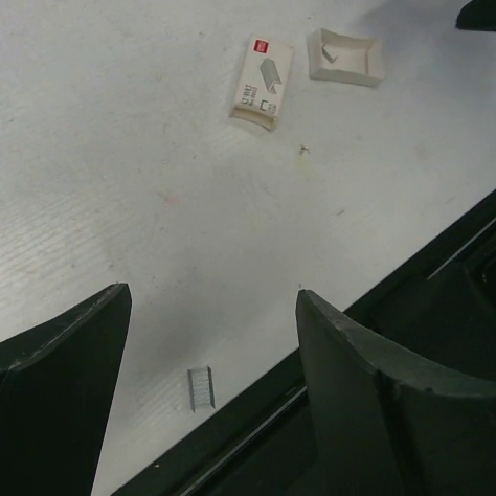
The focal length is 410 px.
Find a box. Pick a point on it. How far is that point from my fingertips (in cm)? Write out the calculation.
Where the fingertips would meet: at (211, 297), depth ≈ 14.9 cm
Box: at (344, 59), depth ≈ 29.6 cm
Ahead = object depth - fingertip depth = 29.6 - 14.9 = 14.7 cm
Right of the fingertips ≈ 9.2 cm
Down from the fingertips ≈ -15.5 cm
Straight-line distance = √(ahead² + right² + down²) = √(14.7² + 9.2² + (-15.5)²) = 23.3 cm
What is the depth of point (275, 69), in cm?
26.3
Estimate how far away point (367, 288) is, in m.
0.284
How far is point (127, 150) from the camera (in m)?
0.247
